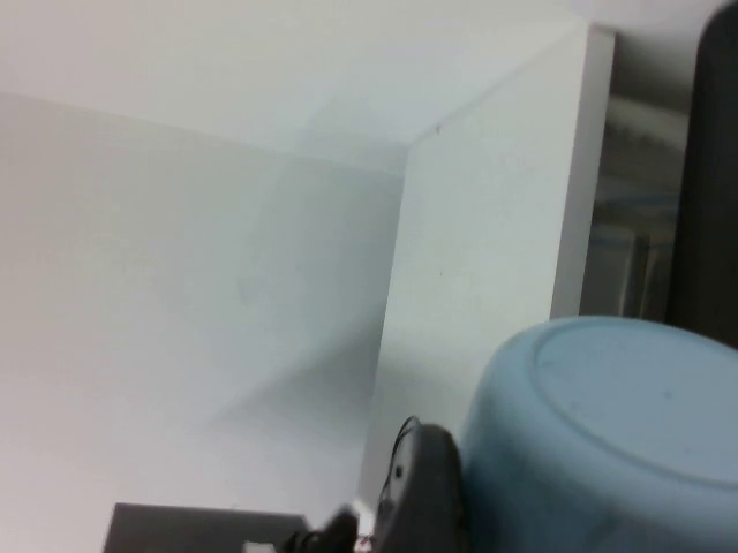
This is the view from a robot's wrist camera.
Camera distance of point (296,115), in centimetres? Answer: 77.2 centimetres
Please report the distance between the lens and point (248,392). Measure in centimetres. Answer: 89.3 centimetres
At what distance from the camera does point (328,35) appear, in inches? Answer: 23.7 inches
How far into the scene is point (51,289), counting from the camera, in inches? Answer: 32.3 inches
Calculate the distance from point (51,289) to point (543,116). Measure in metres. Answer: 0.581 metres
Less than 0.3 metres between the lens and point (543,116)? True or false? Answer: false
